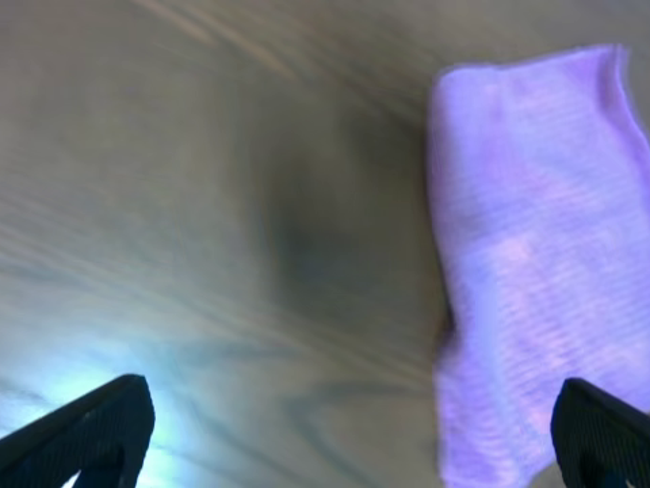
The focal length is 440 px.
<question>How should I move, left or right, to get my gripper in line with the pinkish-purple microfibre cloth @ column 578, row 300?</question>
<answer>The pinkish-purple microfibre cloth @ column 578, row 300 is positioned to the gripper's right.</answer>
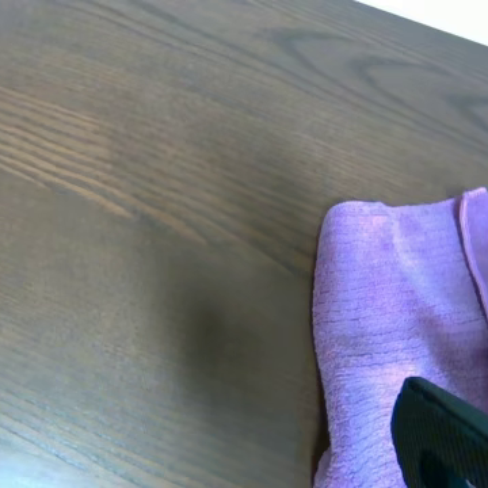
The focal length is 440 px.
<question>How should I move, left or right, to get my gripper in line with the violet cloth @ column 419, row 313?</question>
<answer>The violet cloth @ column 419, row 313 is positioned to the gripper's right.</answer>
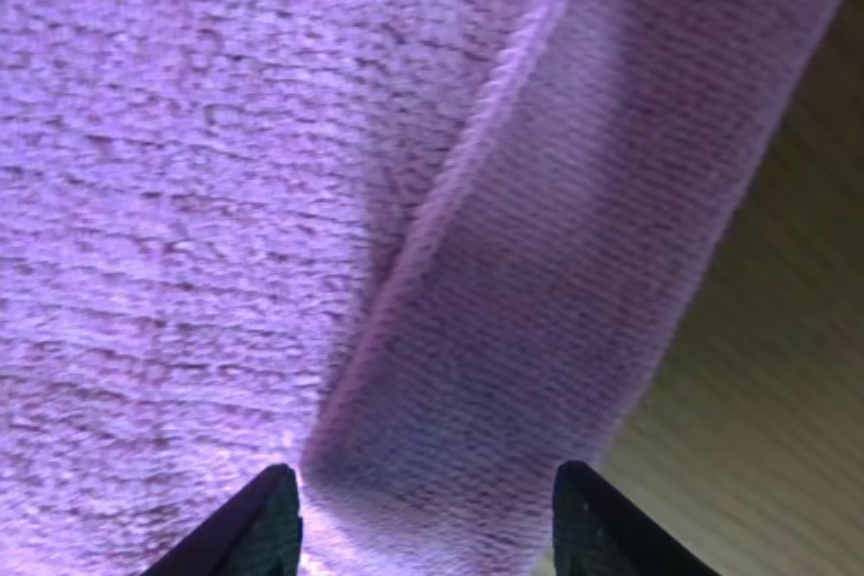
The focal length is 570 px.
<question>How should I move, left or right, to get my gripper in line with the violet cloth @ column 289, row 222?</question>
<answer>The violet cloth @ column 289, row 222 is positioned to the gripper's left.</answer>
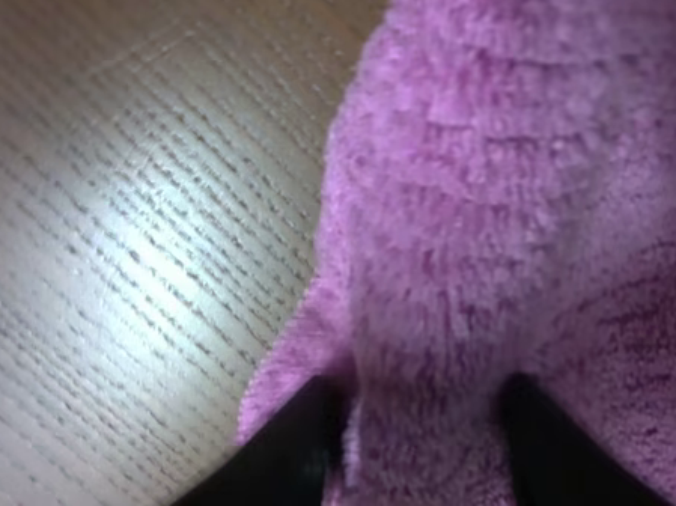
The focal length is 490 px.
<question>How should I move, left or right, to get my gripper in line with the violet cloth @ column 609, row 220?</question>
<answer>The violet cloth @ column 609, row 220 is positioned to the gripper's right.</answer>
